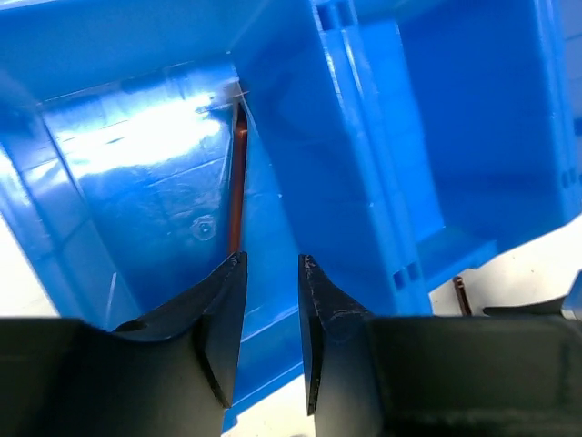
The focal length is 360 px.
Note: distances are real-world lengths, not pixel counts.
measured distance pixel (55, 223) to pixel (483, 412) ... 0.152 m.
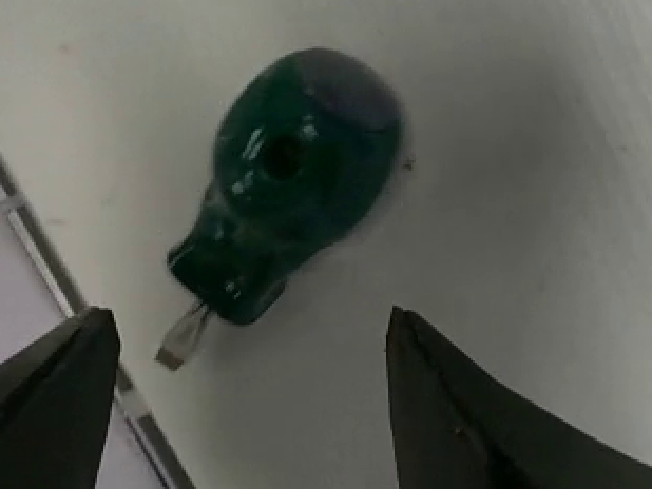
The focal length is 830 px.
measured distance pixel (376, 43) to pixel (281, 399) ... 0.092 m.
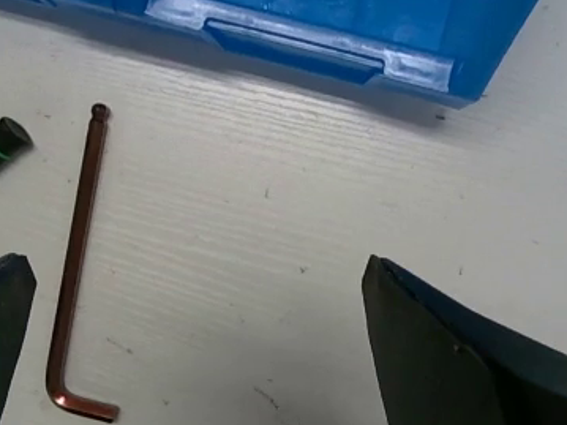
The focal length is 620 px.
measured distance pixel (215, 21) to pixel (466, 22) ... 0.099 m.
